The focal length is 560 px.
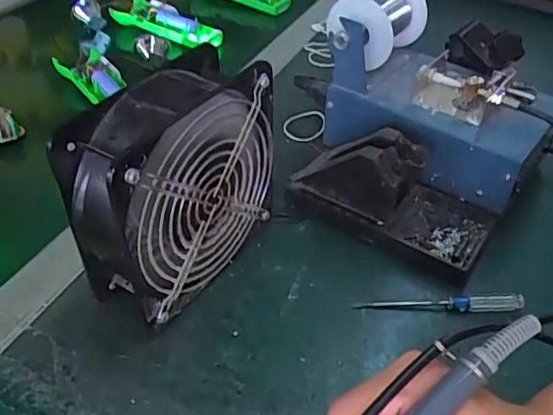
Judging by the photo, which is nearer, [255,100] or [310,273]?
[255,100]

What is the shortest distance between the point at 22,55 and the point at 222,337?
0.886 metres

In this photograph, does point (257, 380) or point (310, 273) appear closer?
point (257, 380)

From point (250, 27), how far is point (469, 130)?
1.789 feet

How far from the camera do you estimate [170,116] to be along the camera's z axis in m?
0.334

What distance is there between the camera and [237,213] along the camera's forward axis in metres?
0.418

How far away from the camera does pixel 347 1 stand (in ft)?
1.677

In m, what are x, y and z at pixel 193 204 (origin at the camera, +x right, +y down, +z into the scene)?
(-0.054, -0.002, 0.364)

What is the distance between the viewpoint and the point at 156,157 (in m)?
0.321

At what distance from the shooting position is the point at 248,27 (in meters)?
0.912

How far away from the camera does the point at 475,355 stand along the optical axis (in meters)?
0.244

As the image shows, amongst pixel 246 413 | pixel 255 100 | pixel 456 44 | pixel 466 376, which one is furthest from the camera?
pixel 456 44

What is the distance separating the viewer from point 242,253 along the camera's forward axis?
449 millimetres

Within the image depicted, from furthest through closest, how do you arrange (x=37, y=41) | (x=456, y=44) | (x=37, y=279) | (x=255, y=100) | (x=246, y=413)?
(x=37, y=41) → (x=456, y=44) → (x=37, y=279) → (x=255, y=100) → (x=246, y=413)

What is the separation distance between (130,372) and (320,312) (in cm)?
13.8

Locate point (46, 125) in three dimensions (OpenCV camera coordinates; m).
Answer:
(-0.493, -0.177, 1.201)

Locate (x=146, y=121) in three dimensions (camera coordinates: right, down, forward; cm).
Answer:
(-7.8, -5.1, 33.4)

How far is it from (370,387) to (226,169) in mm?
186

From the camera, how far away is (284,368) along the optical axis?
1.225ft

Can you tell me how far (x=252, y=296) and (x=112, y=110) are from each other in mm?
167

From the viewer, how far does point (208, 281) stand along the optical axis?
16.73 inches

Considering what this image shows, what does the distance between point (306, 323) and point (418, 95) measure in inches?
9.07

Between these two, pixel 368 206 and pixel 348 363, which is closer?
pixel 348 363
